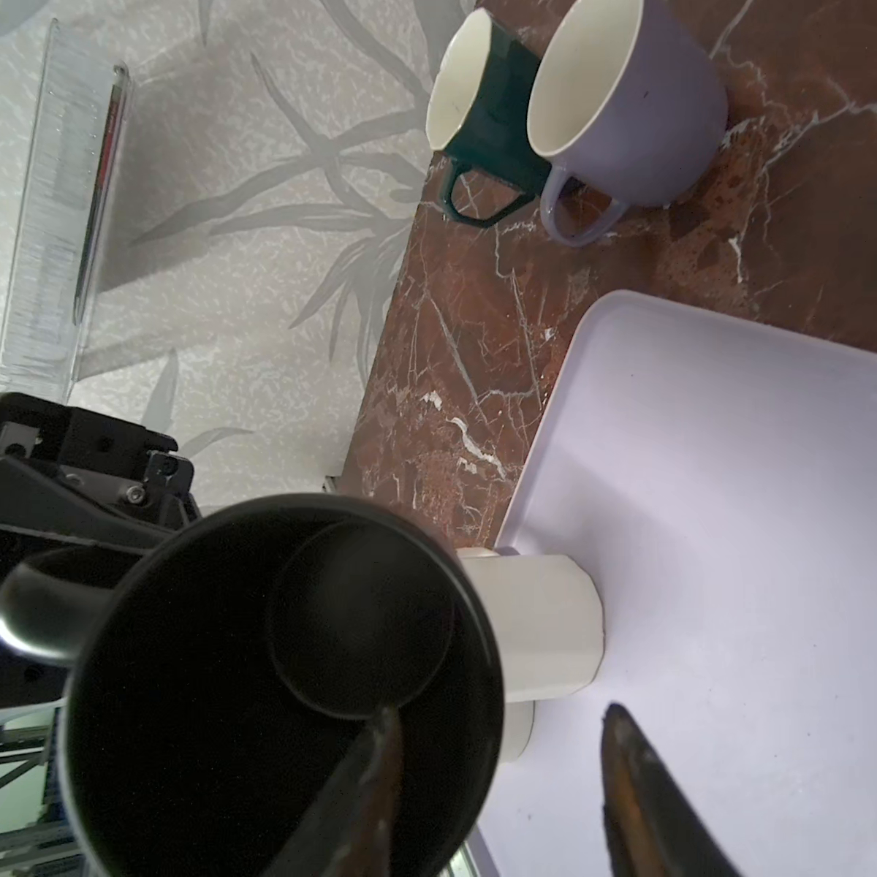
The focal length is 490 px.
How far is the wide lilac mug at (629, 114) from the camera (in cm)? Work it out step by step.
Real size ~ 11.3 cm
Edges: (527, 131), (726, 99)
Size in pixels = sqrt((726 - 527)**2 + (131 - 99)**2) = 202 px
Depth = focal length * real size / size in pixels = 490 * 11.3 / 202 = 27.4 cm
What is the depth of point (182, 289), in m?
0.637
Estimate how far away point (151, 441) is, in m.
0.213
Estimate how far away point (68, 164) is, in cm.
49.6
